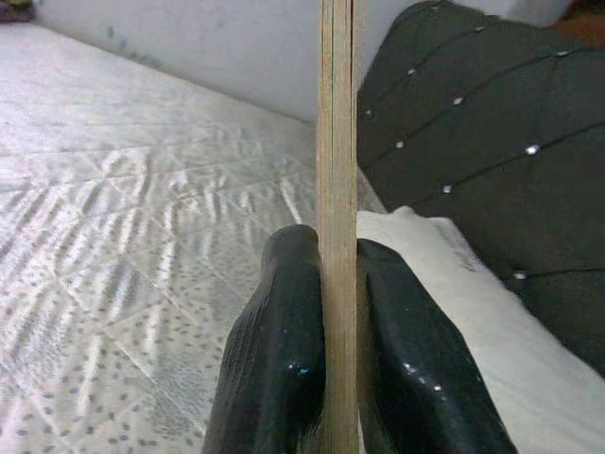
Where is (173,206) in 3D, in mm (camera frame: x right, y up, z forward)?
(-248, 38, 719)

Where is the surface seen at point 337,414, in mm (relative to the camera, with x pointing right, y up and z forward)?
(6, -36, 73)

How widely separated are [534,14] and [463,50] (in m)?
0.391

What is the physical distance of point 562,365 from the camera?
509 millimetres

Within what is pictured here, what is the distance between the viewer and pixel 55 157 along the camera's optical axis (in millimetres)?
690

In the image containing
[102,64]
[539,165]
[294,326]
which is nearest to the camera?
[294,326]

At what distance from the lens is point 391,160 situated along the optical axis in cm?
114.1

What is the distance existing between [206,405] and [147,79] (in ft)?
3.396

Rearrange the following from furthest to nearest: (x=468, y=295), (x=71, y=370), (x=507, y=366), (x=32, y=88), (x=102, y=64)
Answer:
(x=102, y=64), (x=32, y=88), (x=468, y=295), (x=507, y=366), (x=71, y=370)

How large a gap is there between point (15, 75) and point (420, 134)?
98.6 centimetres

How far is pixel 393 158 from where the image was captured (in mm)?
1133

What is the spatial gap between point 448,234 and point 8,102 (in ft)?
2.983

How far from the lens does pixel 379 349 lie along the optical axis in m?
0.063

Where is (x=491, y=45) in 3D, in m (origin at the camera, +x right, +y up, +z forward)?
(0.442, 0.433, 0.914)

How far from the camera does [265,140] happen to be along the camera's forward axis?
3.818ft

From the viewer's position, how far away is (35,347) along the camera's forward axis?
1.374 feet

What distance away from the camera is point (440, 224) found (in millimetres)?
776

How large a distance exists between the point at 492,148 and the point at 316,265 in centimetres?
86.5

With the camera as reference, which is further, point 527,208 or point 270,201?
point 270,201

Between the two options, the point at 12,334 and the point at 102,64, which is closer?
the point at 12,334

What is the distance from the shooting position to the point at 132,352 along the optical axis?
0.461 meters

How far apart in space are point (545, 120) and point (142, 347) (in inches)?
31.16

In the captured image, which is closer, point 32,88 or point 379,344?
point 379,344
